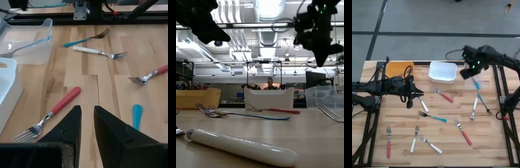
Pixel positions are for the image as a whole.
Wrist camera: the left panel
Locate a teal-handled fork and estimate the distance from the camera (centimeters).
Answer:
[27, 44], 41.0 centimeters

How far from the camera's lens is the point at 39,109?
33.7 centimetres

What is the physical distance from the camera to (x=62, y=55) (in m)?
0.47

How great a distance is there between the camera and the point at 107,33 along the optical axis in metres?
0.55

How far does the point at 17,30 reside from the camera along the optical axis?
57.0 centimetres

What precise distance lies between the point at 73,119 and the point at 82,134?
23.6 centimetres

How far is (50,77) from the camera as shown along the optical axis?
408mm

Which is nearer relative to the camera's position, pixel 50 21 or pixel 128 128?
pixel 128 128

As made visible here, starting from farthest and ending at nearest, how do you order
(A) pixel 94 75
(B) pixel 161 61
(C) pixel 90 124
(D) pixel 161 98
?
(B) pixel 161 61 > (A) pixel 94 75 > (D) pixel 161 98 > (C) pixel 90 124

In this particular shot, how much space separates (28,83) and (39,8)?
0.46 metres

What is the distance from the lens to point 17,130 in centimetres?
30.3

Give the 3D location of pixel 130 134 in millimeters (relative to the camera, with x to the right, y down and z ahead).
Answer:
(20, 22, 66)

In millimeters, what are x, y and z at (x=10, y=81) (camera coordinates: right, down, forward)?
(-186, -6, 367)

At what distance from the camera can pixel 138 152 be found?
1.92 inches

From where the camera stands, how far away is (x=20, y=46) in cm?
41.4

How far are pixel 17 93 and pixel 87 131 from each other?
185 mm

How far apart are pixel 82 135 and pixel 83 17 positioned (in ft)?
1.53

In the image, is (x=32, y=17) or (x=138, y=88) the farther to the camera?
(x=32, y=17)

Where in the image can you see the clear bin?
[18,41]
